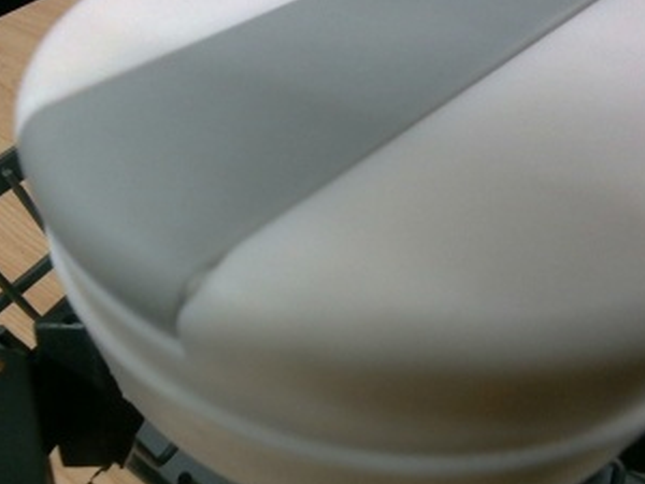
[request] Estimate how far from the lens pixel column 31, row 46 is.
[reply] 374 mm
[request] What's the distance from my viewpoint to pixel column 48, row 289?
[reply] 222 mm
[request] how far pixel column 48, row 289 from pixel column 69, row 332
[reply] 180 mm
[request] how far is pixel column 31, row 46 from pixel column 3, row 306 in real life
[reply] 323 mm
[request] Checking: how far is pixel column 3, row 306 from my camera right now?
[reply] 147 mm
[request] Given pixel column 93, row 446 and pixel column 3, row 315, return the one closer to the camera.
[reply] pixel column 93, row 446
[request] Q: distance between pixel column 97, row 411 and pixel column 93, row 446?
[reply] 7 mm
